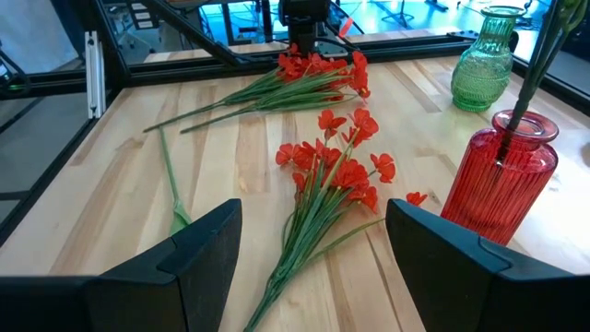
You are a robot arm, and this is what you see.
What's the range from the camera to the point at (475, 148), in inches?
8.0
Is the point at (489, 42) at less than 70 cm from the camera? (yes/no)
yes
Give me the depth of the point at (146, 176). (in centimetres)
37.1
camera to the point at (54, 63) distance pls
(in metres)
2.897
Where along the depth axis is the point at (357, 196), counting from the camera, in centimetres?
29.2
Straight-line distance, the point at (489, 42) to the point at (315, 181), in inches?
12.3
